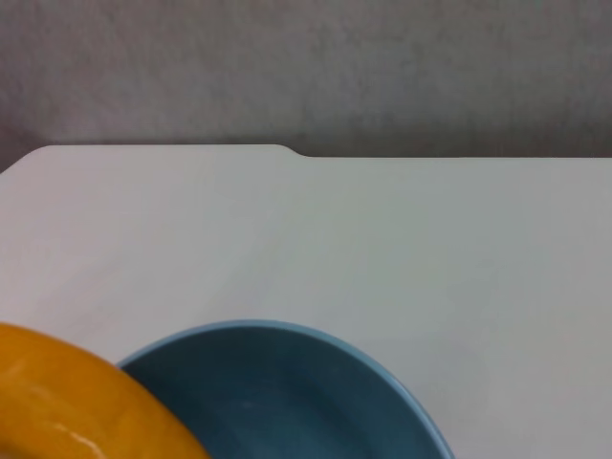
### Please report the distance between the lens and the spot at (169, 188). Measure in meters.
About 0.587 m from the camera.

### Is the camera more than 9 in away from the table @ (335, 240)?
yes

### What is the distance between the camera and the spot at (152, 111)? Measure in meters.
That's 0.656 m.

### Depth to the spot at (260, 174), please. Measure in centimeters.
About 55.9 cm.

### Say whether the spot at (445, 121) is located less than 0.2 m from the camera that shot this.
no

